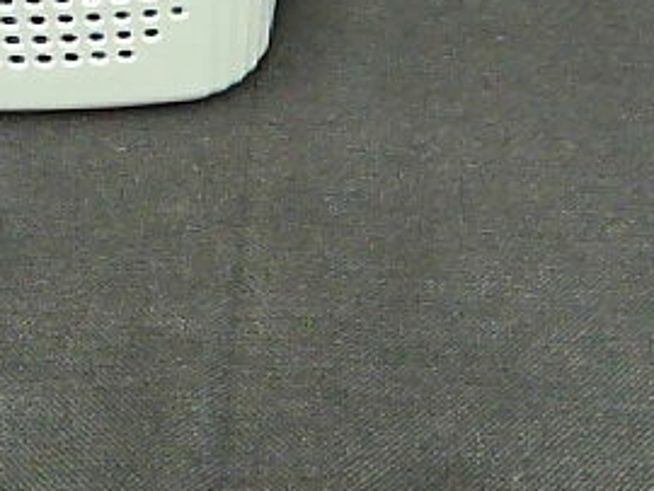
(1) If you measured from the camera, would point (x=393, y=8) or point (x=185, y=13) be closer?
Solution: point (x=185, y=13)
(2) Relative to the camera, is point (x=192, y=168) nearer than point (x=173, y=409)?
Solution: no
(3) Depth estimate for point (x=139, y=85), please. Use cm. Roughly is fine.
Solution: 45 centimeters
(4) Estimate the distance that separates point (x=139, y=85) and point (x=173, y=409). Use cm. Roughly is fine.
Solution: 13 centimeters
(5) Could you estimate how far point (x=342, y=158) is from the camera, in cm? Roughly is fine.
Solution: 45 centimeters
(6) Measure how far point (x=185, y=13) and point (x=192, y=168) are from each other. Use cm. Roughly is fine.
Solution: 6 centimeters
(7) Where along the depth axis is point (x=342, y=56), counting from the camera, in cm? Roughly is fine.
Solution: 48 centimeters
